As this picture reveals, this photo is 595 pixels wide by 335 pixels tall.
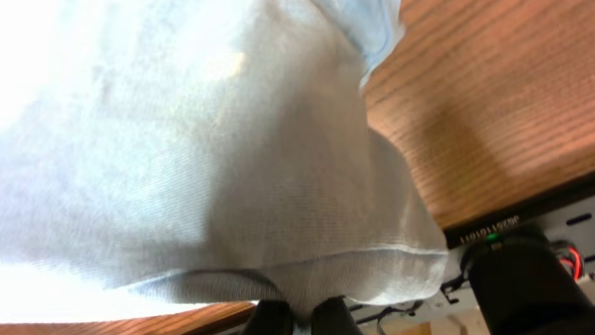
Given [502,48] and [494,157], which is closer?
[502,48]

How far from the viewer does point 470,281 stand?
0.21 metres

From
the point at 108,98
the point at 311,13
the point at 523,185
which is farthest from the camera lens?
the point at 523,185

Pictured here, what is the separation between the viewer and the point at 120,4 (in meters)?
0.20

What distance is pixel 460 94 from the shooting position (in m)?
0.23

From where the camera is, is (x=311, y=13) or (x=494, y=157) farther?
(x=494, y=157)

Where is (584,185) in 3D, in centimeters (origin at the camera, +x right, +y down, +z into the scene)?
(21.2, 1.4, 23.4)

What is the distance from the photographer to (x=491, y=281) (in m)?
0.20

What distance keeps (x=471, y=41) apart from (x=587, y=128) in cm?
10.6

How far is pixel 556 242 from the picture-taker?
0.829 feet

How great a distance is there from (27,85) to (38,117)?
0.02 metres

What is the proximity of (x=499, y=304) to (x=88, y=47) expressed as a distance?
0.29 m

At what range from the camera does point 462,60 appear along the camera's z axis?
8.45 inches

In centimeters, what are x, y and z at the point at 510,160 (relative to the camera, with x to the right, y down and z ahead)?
(16.1, -0.6, 24.1)

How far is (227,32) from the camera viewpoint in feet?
0.60

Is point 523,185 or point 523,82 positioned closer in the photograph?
point 523,82

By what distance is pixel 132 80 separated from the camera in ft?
0.66

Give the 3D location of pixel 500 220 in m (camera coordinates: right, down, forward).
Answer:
(0.159, 0.042, 0.250)

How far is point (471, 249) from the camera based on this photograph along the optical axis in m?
0.23

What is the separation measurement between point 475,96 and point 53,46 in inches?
11.19

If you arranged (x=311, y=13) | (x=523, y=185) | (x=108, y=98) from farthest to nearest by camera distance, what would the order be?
(x=523, y=185)
(x=108, y=98)
(x=311, y=13)

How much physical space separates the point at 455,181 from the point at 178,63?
0.720 feet

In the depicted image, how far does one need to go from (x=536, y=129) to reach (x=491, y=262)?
102 millimetres
